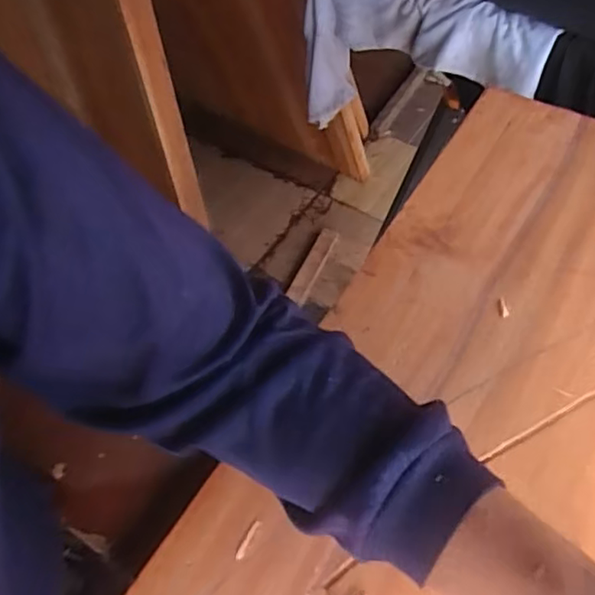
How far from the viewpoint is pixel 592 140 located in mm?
527

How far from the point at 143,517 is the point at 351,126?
1.206 m

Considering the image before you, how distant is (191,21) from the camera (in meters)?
1.638

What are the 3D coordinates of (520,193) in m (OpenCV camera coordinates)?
(0.205, -0.097, 0.509)

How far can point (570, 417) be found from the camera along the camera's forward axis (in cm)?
40.4

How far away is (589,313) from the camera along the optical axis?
17.38 inches

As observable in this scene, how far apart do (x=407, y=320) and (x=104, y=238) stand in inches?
10.43

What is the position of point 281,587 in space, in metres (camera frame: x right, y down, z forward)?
(-0.003, 0.171, 0.396)

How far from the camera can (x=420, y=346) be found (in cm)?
45.3

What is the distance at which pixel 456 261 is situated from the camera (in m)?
0.488

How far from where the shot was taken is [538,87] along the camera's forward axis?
691 millimetres

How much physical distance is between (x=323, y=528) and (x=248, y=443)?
5.7 cm

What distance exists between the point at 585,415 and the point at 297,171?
1.460 metres

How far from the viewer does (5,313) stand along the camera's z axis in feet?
0.857

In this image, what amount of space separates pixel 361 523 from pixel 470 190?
0.326 meters

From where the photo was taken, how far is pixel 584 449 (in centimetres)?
39.4

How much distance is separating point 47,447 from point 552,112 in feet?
1.738

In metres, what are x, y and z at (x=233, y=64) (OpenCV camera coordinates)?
(-0.167, -0.672, 1.670)
